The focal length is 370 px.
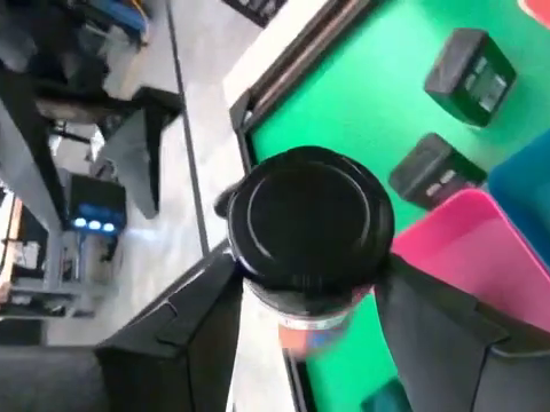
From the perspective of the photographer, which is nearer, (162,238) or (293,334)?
(293,334)

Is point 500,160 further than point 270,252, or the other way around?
point 500,160

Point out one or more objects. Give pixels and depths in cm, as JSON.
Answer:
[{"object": "dark-capped jar", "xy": [309, 222], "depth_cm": 9.1}]

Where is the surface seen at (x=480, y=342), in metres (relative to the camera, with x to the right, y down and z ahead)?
(0.033, 0.022, 0.059)

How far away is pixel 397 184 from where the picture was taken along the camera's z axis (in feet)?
1.067

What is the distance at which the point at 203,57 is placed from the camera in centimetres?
303.9

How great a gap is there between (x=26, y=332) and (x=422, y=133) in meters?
4.554

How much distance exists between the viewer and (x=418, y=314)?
0.078 metres

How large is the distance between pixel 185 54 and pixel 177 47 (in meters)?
0.302

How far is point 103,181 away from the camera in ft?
12.108

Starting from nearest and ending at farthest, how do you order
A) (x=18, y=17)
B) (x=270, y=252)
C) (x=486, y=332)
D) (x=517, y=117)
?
(x=486, y=332) → (x=270, y=252) → (x=18, y=17) → (x=517, y=117)

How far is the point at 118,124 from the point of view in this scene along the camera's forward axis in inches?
10.25

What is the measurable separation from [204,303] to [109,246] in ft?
13.539

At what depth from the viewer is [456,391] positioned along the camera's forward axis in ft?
0.215

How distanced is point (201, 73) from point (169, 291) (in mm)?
1722

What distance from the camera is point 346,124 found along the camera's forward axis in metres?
0.500

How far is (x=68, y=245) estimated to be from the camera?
12.109 ft

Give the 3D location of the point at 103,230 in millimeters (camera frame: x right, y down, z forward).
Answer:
(-1674, 241, 3593)
